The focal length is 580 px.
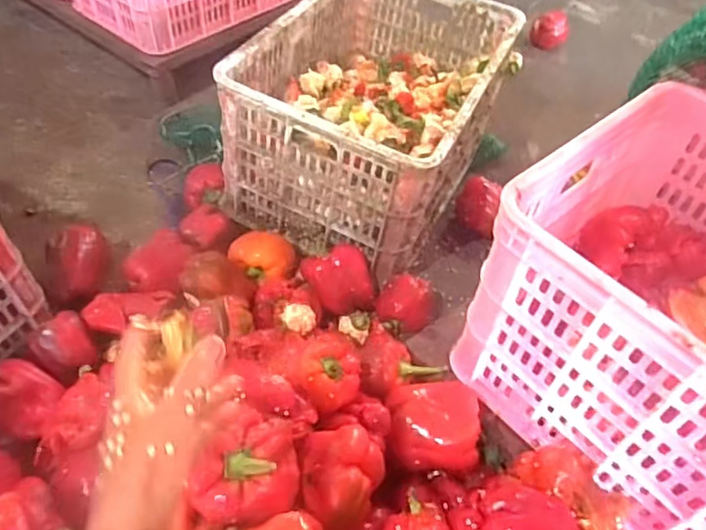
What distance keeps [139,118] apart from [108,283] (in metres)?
0.432

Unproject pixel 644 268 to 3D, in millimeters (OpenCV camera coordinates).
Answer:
(348, 4, 698)

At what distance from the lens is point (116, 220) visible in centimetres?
106.1

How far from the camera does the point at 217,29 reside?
1.259 meters

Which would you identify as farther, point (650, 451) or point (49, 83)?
point (49, 83)

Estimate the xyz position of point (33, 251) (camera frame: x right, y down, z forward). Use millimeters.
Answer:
(-531, -22, 946)

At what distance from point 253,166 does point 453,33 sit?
507mm

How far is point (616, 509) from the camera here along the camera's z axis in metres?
0.584

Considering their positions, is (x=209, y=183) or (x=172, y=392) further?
(x=209, y=183)

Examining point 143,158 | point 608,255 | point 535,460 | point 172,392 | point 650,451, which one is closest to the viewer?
point 172,392

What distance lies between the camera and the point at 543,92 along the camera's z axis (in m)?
1.358

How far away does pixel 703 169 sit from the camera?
2.332ft

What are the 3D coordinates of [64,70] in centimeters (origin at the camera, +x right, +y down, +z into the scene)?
(-70.3, -47.5, 137.6)

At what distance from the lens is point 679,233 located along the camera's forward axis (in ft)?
2.261

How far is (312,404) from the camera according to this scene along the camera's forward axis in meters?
0.633

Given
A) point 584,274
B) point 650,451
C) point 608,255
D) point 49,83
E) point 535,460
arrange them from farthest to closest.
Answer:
point 49,83 → point 608,255 → point 535,460 → point 650,451 → point 584,274

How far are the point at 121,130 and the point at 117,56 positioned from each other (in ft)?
0.951

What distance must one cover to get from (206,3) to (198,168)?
0.408 m

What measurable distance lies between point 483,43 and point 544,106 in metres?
0.297

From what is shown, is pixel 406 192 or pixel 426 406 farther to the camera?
pixel 406 192

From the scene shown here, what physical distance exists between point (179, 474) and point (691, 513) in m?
0.492

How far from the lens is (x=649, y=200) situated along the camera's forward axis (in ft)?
2.568

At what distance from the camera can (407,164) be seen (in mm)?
753
